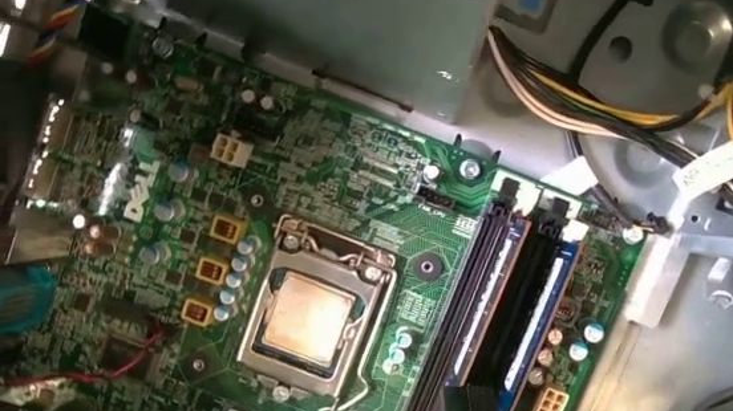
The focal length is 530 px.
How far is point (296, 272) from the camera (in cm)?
21.4
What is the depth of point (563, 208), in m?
0.197
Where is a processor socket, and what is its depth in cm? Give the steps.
Location: (318, 317)
Endpoints: (291, 385), (343, 234)
Size in the image = sqrt((343 - 291)**2 + (385 - 234)**2) = 160 px
Actual size ~ 6.7 cm
Depth = focal length * actual size / size in the image = 530 * 6.7 / 160 = 22.2 cm
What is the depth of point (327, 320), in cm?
21.5
